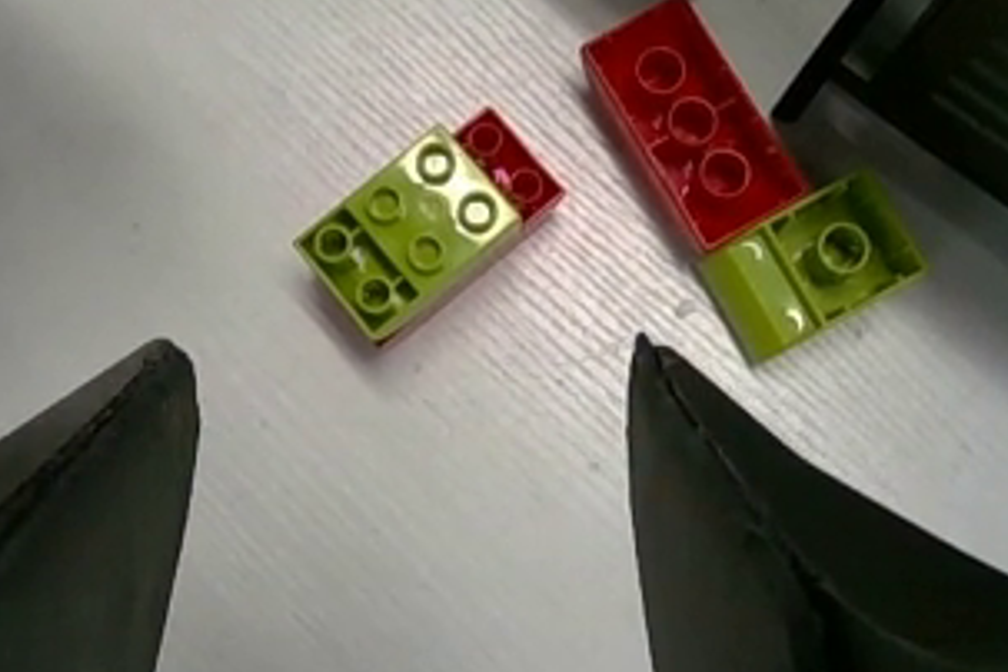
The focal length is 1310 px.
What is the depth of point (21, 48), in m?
0.371
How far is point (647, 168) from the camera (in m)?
0.343
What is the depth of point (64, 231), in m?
0.360
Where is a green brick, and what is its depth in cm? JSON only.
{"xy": [836, 257], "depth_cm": 34.3}
